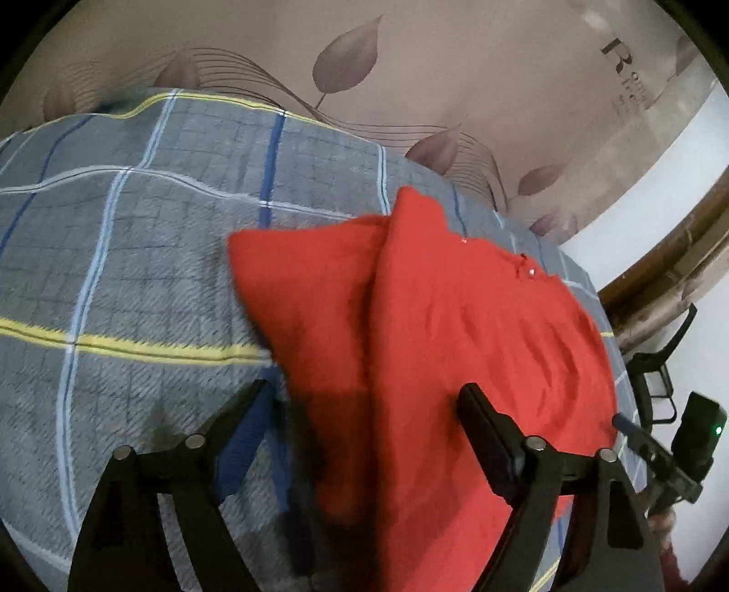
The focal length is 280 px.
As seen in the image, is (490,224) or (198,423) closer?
(198,423)

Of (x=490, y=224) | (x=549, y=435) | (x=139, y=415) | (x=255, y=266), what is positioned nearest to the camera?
(x=139, y=415)

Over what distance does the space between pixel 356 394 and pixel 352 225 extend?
94 mm

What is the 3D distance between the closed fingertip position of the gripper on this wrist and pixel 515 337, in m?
0.129

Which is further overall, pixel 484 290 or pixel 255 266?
pixel 484 290

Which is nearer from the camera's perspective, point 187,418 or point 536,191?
point 187,418

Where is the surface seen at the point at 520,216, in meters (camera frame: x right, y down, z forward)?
(0.252, -0.152, 0.387)

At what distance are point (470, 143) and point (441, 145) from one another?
0.117ft

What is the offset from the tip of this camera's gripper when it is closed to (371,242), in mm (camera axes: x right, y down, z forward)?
(4, -70, 14)

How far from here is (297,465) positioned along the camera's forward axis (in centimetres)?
10.3

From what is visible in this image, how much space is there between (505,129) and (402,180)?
0.490 ft

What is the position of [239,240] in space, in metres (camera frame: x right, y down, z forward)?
(-0.063, -0.035, 0.130)

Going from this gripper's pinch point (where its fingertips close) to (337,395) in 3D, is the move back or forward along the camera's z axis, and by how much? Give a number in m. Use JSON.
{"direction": "back", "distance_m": 0.030}

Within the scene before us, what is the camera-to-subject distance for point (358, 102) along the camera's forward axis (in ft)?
0.747

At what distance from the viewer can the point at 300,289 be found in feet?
0.395

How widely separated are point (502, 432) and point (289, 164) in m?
0.225

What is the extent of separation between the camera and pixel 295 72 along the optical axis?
0.185 metres

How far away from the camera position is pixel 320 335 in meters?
0.110

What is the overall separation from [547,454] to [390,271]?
97 mm

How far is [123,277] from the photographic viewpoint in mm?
101

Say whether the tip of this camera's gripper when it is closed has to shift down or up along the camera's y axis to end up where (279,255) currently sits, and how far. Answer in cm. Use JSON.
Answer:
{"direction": "up", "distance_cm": 6.1}

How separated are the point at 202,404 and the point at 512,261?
311 millimetres

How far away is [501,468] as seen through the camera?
2.73 inches

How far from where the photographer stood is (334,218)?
19.7cm

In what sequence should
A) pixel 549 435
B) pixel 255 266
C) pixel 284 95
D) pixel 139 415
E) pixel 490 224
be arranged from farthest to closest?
pixel 490 224 > pixel 284 95 > pixel 549 435 > pixel 255 266 > pixel 139 415

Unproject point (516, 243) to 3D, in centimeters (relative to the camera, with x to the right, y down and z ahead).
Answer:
(21.5, -9.5, 34.9)

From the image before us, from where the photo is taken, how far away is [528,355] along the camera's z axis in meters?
0.188
